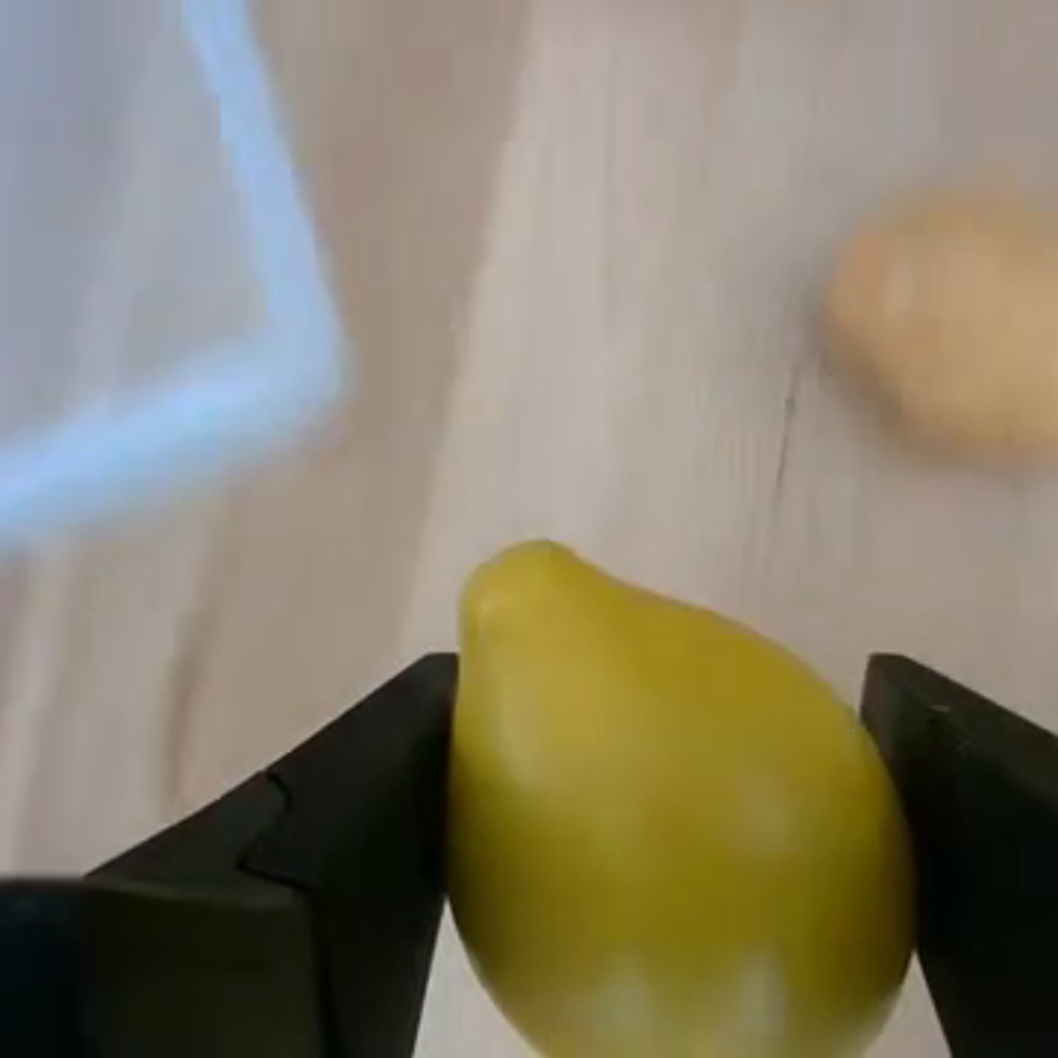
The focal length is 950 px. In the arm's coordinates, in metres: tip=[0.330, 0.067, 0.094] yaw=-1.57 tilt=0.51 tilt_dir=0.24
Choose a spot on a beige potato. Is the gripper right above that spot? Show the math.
Beige potato: pixel (977, 312)
Where the gripper would land: (646, 703)
Gap right in the image ≈ 0.059 m
Gap up in the image ≈ 0.068 m
Image right, in the arm's axes = (cos(yaw), sin(yaw)) = (cos(-1.57), sin(-1.57)) = (0.001, -1.000)
Image up, in the arm's axes = (-sin(yaw), cos(yaw)) = (1.000, 0.001)
Move = gap right × image right + gap up × image up = 0.059 × (0.001, -1.000) + 0.068 × (1.000, 0.001) = (0.068, -0.059) m
Target = tip + move = (0.330, 0.067) + (0.068, -0.059) = (0.398, 0.008) m
Distance to move = √(0.068² + (-0.059)²) = 0.090 m
Lined up (within 0.02 m)? 0.090 ≥ 0.02, so no
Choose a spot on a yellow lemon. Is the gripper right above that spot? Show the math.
Yellow lemon: pixel (683, 871)
Where the gripper would land: (646, 703)
Gap right in the image ≈ 0.005 m
Gap up in the image ≈ -0.012 m
Image right, in the arm's axes = (cos(yaw), sin(yaw)) = (cos(-1.57), sin(-1.57)) = (0.001, -1.000)
Image up, in the arm's axes = (-sin(yaw), cos(yaw)) = (1.000, 0.001)
Move = gap right × image right + gap up × image up = 0.005 × (0.001, -1.000) + (-0.012) × (1.000, 0.001) = (-0.012, -0.005) m
Target = tip + move = (0.330, 0.067) + (-0.012, -0.005) = (0.318, 0.062) m
Distance to move = √((-0.012)² + (-0.005)²) = 0.013 m
Lined up (within 0.02 m)? 0.013 < 0.02, so yes
